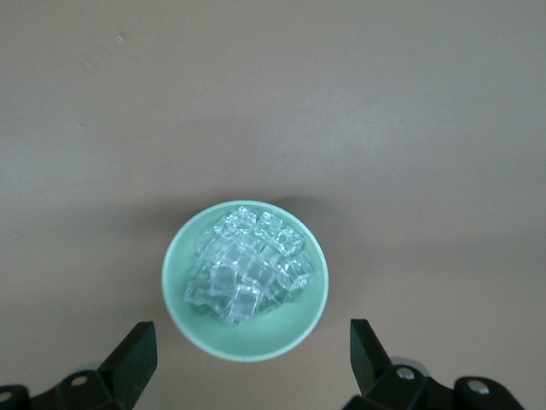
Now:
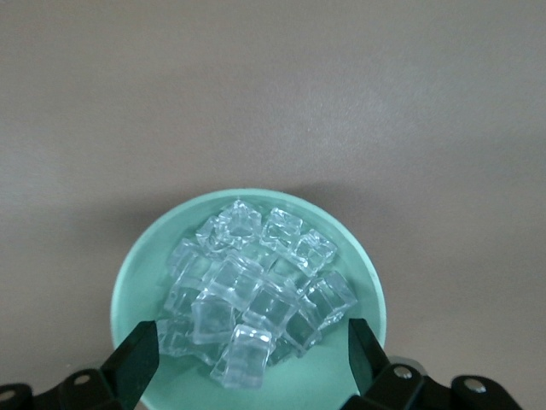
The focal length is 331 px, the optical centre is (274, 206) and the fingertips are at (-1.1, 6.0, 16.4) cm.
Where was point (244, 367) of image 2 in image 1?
[241, 310]
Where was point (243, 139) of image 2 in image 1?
[246, 165]
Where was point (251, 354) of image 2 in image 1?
[246, 301]
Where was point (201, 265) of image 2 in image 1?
[216, 246]
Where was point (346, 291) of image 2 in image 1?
[309, 267]
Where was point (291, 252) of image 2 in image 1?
[274, 240]
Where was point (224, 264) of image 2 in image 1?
[231, 246]
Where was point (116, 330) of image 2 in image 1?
[164, 284]
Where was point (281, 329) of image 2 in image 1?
[266, 289]
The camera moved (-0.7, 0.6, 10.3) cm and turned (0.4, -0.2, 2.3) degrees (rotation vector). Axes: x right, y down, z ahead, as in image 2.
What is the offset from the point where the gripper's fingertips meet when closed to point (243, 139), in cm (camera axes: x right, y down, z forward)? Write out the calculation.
In image 1: (246, 165)
Lens distortion: small
With the camera's turn undone = (246, 165) rotated by (-0.4, 0.2, -2.3) degrees = (246, 168)
Disparity in y = 168 − 139 = 29 px
Pixels from centre = 168 − 206 = -38 px
Depth = (focal length × move down − pixels from centre × move ahead) / disparity = (331 × 0.6 − (-38) × 10.3) / 29 = (198.6 − (-391.4)) / 29 = 590 / 29 = 20.3 cm
Right of the camera = (x − centre x) × depth / focal length = (243 − 274) × 20.3 / 331 = -1.9 cm
Down from the camera = (y − centre y) × depth / focal length = (139 − 206) × 20.3 / 331 = -4.1 cm
From the fingertips = (right, down, depth) − fingertips = (-1.9, -4.1, 20.3) − (-1.1, 6.0, 16.4) = (-0.8, -10.1, 3.9) cm
Between the fingers? no
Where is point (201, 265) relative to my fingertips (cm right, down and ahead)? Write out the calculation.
In image 1: (216, 246)
Lens distortion: small
With the camera's turn undone = (216, 246) rotated by (-0.4, 0.2, -2.3) degrees = (219, 251)
Disparity in x = 219 − 201 = 18 px
Pixels from centre = 219 − 274 = -55 px
Depth = (focal length × move right − pixels from centre × move ahead) / disparity = (331 × (-0.7) − (-55) × 10.3) / 18 = (-231.7 − (-566.5)) / 18 = 334.8 / 18 = 18.6 cm
Right of the camera = (x − centre x) × depth / focal length = (201 − 274) × 18.6 / 331 = -4.1 cm
Down from the camera = (y − centre y) × depth / focal length = (265 − 206) × 18.6 / 331 = 3.3 cm
From the fingertips = (right, down, depth) − fingertips = (-4.1, 3.3, 18.6) − (-1.1, 6.0, 16.4) = (-3.0, -2.7, 2.2) cm
Between the fingers? no
